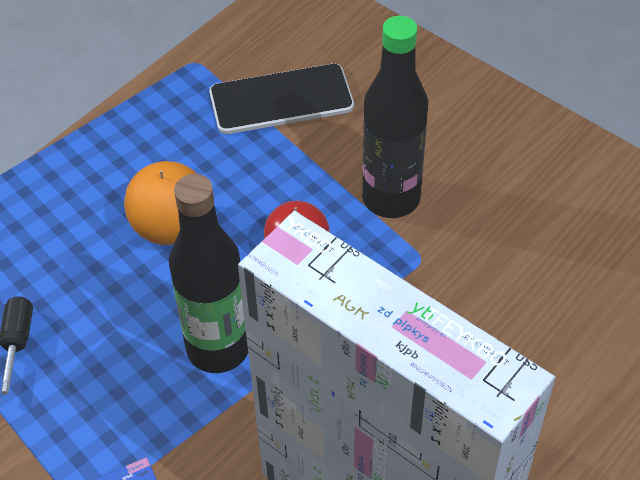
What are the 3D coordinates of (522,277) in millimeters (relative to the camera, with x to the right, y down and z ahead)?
(197, 36, 1162)

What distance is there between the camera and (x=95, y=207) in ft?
4.01

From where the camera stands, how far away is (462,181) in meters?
1.24

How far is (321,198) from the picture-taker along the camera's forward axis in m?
1.23

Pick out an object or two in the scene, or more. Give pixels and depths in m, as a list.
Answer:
- box (377,372): 0.756 m
- screwdriver (14,332): 1.104 m

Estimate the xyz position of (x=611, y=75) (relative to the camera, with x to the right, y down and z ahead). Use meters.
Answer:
(0.626, -0.353, 2.566)

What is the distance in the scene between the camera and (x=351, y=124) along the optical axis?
1.29m

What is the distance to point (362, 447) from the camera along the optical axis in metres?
0.85

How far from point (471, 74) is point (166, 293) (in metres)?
0.43

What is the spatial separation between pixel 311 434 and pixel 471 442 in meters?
0.20

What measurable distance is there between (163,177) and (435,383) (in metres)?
0.49

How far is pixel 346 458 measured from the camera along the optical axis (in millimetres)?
885

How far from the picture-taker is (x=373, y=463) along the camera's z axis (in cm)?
85.7

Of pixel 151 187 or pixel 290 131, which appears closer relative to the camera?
pixel 151 187

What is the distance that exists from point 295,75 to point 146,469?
1.698 ft

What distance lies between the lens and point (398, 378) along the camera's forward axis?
74.2cm

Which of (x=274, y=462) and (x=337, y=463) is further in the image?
(x=274, y=462)

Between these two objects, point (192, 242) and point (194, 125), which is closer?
point (192, 242)
